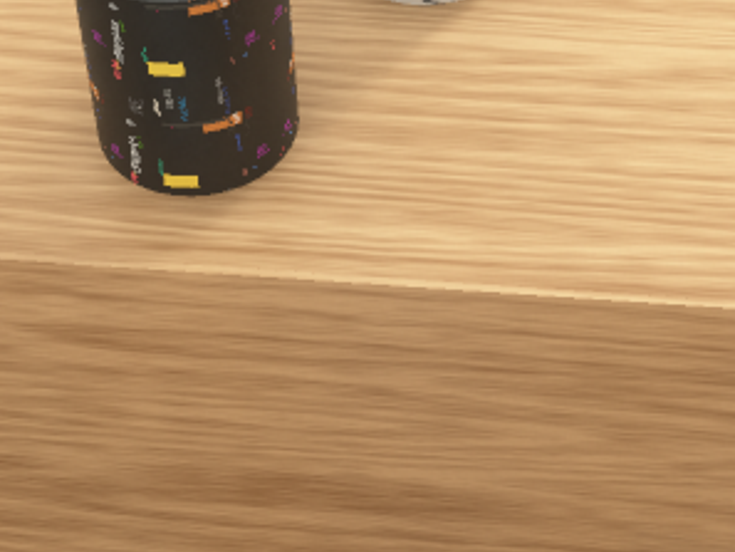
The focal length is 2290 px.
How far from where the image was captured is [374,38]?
3.427 feet

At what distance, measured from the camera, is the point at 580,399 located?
38.96 inches

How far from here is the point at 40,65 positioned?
104.0 cm

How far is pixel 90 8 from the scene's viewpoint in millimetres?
915

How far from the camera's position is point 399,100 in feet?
3.339

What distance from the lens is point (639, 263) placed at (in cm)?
95.0
